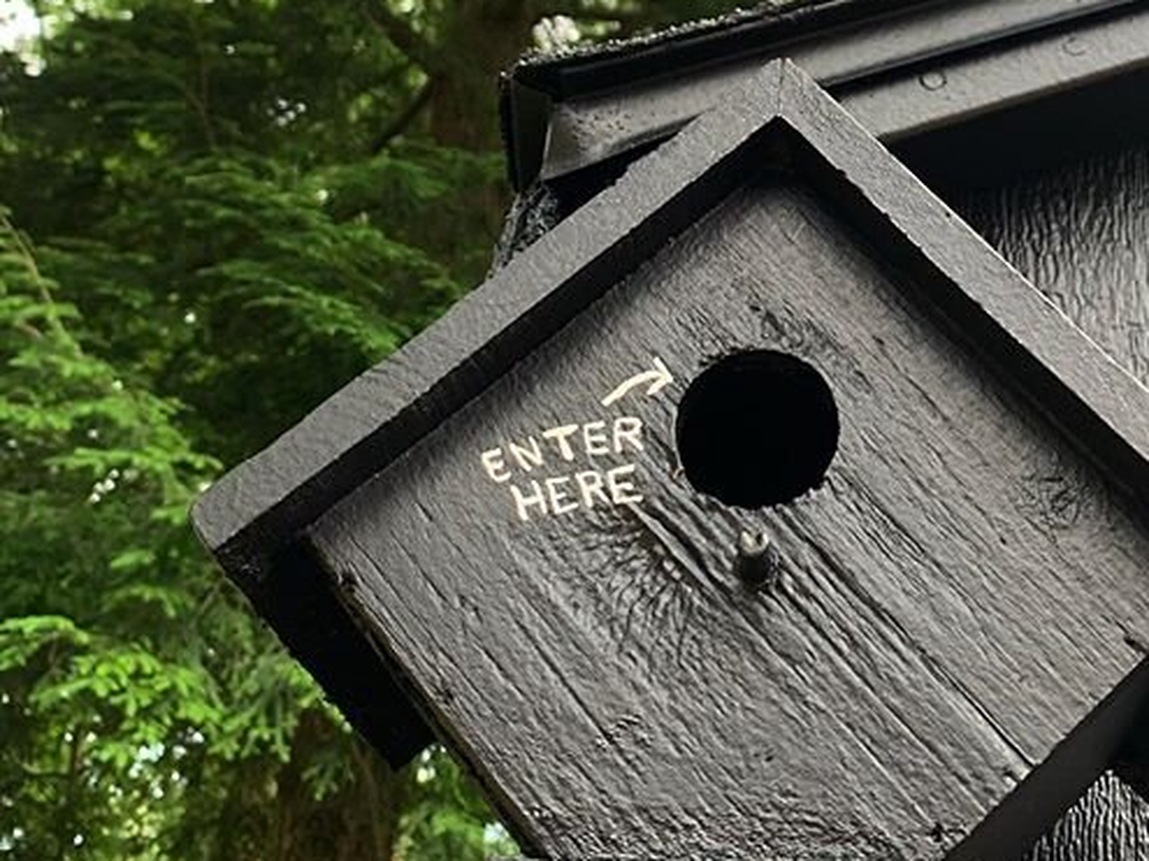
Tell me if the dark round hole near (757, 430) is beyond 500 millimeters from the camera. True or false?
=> True.
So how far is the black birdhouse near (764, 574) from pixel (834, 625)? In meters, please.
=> The distance is about 0.020 meters.
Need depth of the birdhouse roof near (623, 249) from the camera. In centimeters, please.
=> Around 54.0 centimeters.
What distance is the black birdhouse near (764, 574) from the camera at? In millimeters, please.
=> It's 497 millimeters away.
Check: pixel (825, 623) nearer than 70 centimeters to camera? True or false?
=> True.
